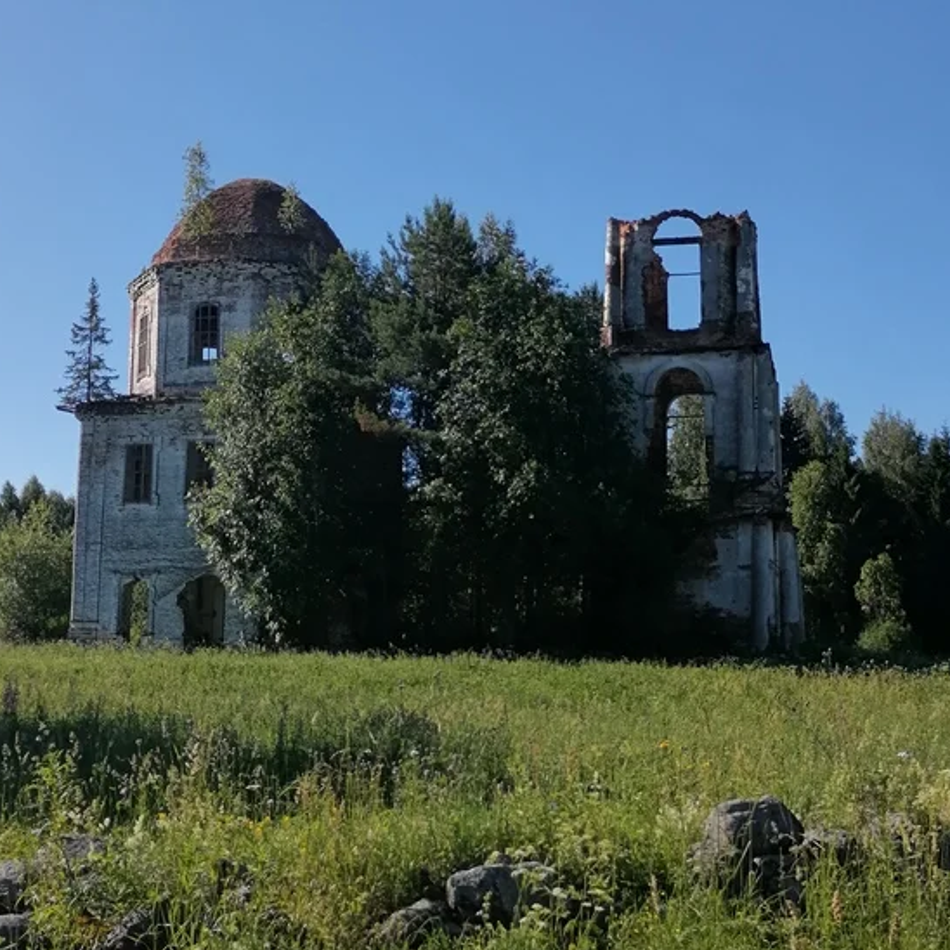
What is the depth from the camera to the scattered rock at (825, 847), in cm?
639.5
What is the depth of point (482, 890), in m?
6.012
